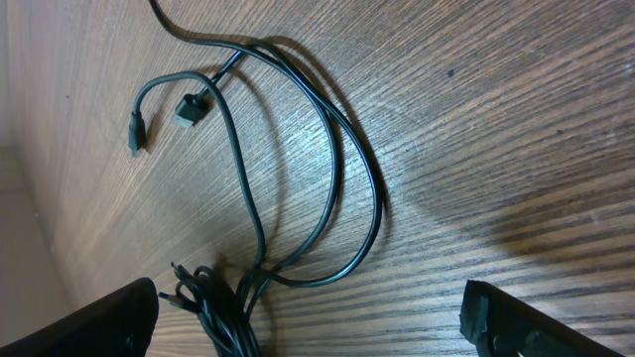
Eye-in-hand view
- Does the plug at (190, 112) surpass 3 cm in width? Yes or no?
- No.
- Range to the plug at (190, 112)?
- 20.0 cm.
